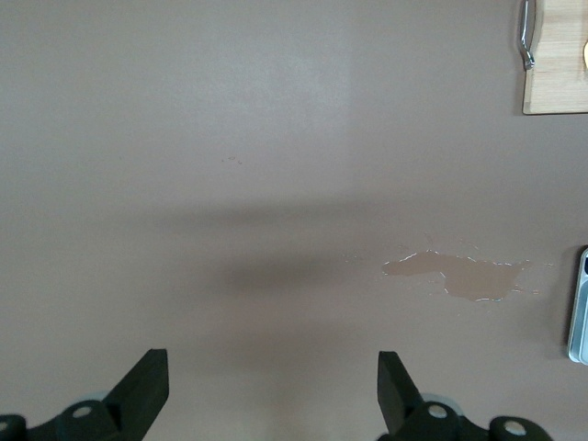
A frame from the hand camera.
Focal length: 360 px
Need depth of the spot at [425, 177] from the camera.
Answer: Somewhere near 20.4 in.
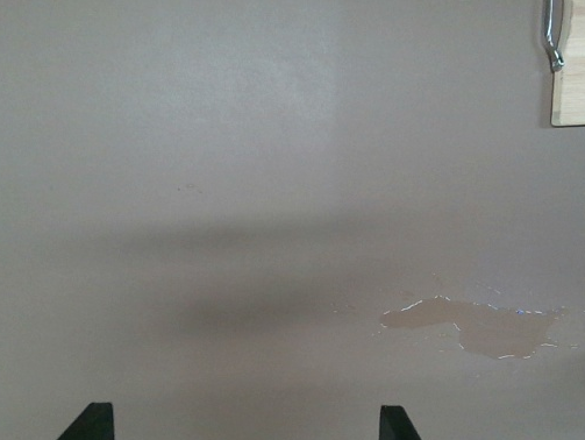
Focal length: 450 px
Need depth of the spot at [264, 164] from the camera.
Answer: Somewhere near 19.9 in.
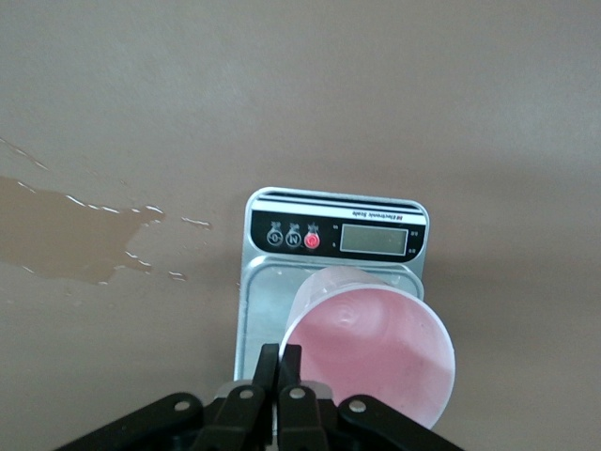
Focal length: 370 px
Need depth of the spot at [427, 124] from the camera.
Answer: Somewhere near 11.8 in.
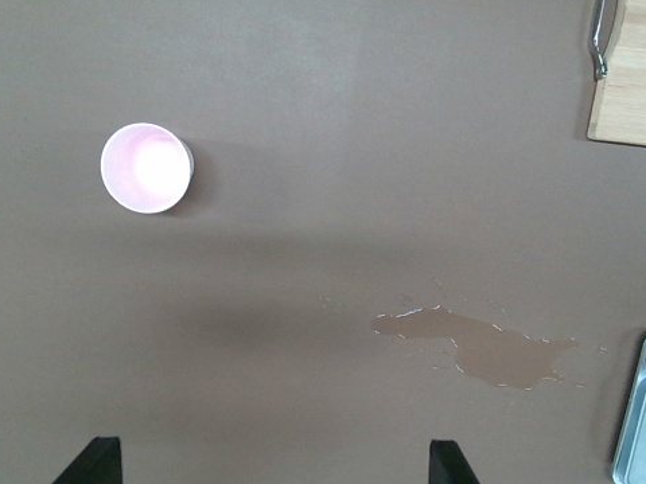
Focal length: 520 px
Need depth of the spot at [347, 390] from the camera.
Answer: Somewhere near 23.2 in.
